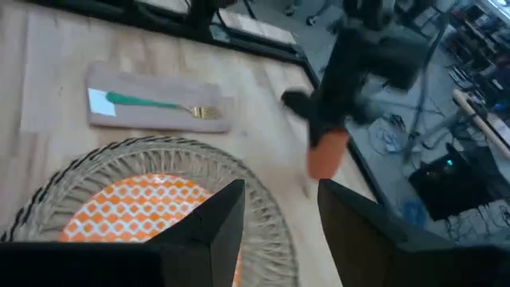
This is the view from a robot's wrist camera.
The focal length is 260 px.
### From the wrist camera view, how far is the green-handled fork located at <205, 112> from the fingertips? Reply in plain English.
It's 421 mm.

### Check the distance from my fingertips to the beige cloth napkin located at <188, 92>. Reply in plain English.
Around 443 mm, I'd say.

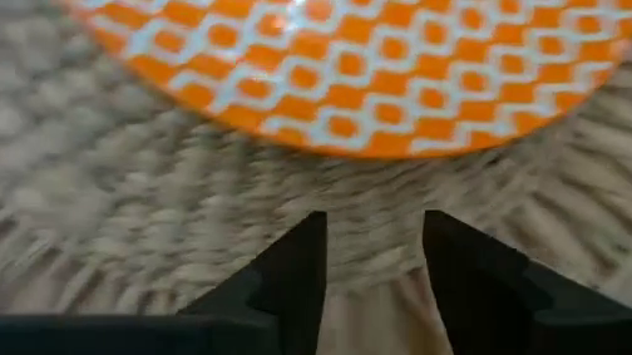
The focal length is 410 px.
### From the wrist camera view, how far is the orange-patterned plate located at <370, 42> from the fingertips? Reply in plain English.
It's 64 mm.

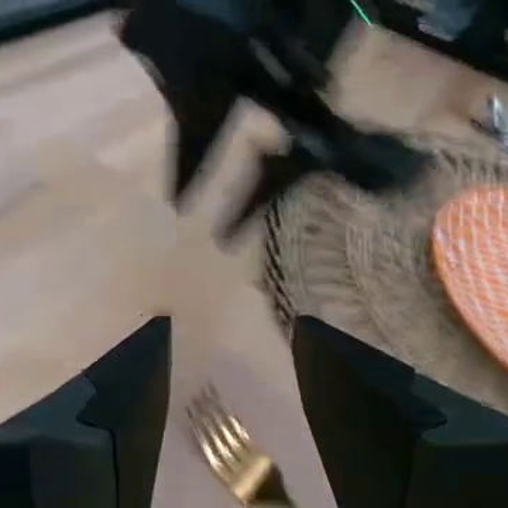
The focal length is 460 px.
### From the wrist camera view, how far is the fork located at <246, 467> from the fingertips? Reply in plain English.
It's 151 mm.

